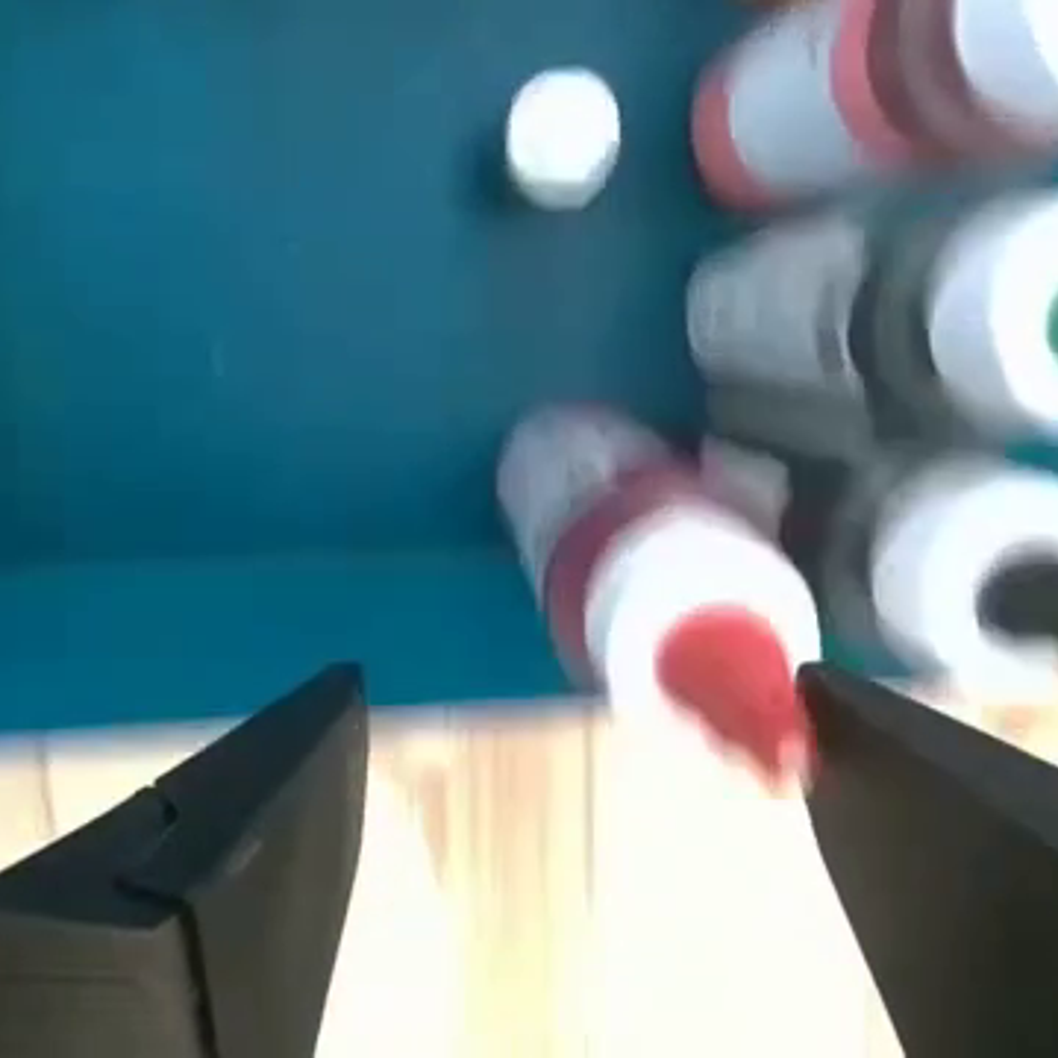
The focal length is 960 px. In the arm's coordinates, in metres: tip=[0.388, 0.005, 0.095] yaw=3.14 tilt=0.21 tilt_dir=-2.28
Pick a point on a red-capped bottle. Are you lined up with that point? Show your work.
Red-capped bottle: pixel (680, 615)
Spot straight below the gripper: (530, 611)
Offset right in the image ≈ 0.014 m
Offset up in the image ≈ 0.005 m
Image right, in the arm's axes = (cos(yaw), sin(yaw)) = (cos(3.14), sin(3.14)) = (-1.000, 0.002)
Image up, in the arm's axes = (-sin(yaw), cos(yaw)) = (-0.002, -1.000)
Move = offset right · image right + offset up · image up = 0.014 · (-1.000, 0.002) + 0.005 · (-0.002, -1.000) = (-0.014, -0.005) m
Goal = tip + move = (0.388, 0.005) + (-0.014, -0.005) = (0.374, 0.000) m
Length of the move = √((-0.014)² + (-0.005)²) = 0.015 m
Lined up (within 0.02 m)? 0.015 < 0.02, so yes
